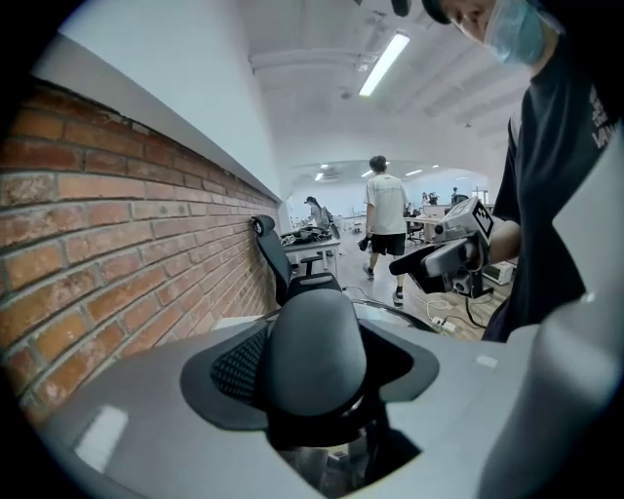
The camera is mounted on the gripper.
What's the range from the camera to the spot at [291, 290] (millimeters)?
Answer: The spot at [291, 290] lies at roughly 1223 mm from the camera.
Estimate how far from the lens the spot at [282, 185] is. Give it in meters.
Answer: The depth of the spot at [282, 185] is 2.640 m.
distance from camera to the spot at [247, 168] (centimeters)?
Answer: Relative to the camera, the spot at [247, 168] sits at a depth of 77.7 cm.
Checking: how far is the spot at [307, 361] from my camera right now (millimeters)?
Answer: In this image, the depth of the spot at [307, 361] is roughly 78 mm.
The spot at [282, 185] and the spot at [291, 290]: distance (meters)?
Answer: The distance of the spot at [282, 185] from the spot at [291, 290] is about 2.156 m.
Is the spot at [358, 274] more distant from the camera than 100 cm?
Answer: Yes
